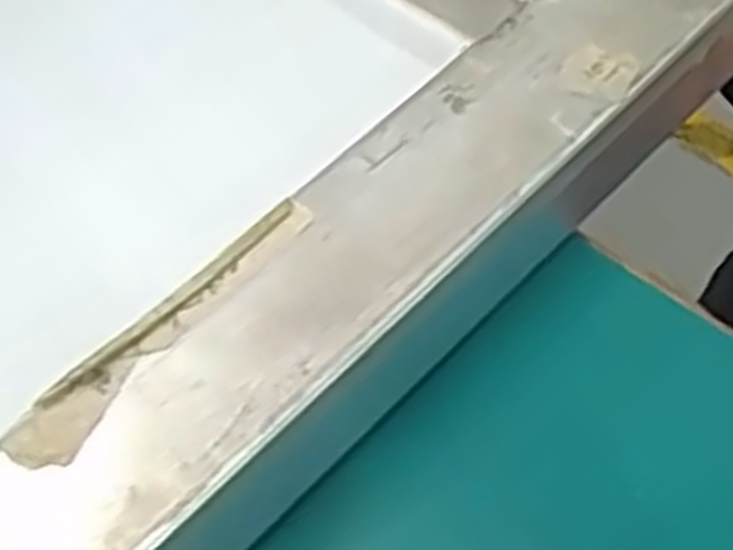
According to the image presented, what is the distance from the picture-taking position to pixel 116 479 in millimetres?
163

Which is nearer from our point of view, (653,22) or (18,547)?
(18,547)

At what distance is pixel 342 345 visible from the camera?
0.17 meters

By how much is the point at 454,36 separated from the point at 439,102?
0.121 feet

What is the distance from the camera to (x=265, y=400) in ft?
0.55

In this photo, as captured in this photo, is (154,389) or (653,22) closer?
(154,389)

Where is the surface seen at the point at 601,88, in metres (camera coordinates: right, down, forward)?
(0.038, -0.030, 0.188)

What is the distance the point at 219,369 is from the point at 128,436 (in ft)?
0.05

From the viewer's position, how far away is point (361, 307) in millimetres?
172

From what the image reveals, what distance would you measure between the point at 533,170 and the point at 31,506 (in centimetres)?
8.6

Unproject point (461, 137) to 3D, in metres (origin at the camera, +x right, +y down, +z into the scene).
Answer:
(0.015, -0.022, 0.188)

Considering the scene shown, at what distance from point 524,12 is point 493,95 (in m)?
0.02

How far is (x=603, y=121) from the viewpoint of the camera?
0.607 feet

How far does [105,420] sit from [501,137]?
0.239 feet

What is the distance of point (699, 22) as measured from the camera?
193 mm

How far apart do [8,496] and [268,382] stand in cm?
3.7

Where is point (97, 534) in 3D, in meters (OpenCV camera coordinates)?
(-0.034, 0.033, 0.159)

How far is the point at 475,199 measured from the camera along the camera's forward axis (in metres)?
0.18

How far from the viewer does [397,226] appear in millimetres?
179

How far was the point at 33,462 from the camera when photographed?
0.550 feet
